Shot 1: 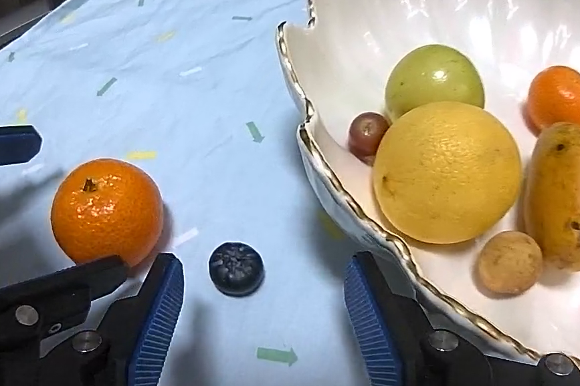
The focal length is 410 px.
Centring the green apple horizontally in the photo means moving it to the left.
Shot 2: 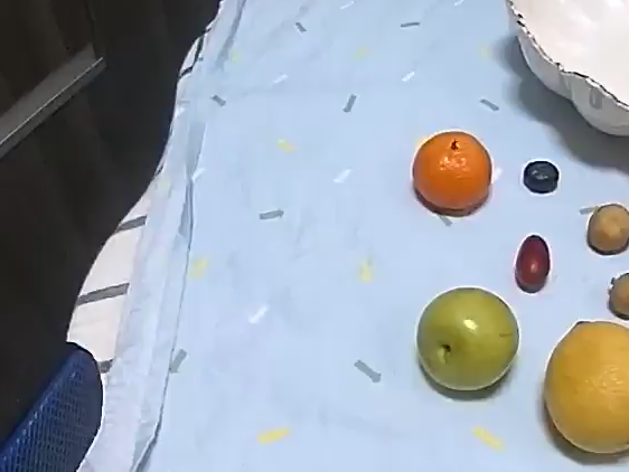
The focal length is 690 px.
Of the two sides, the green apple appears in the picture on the right.
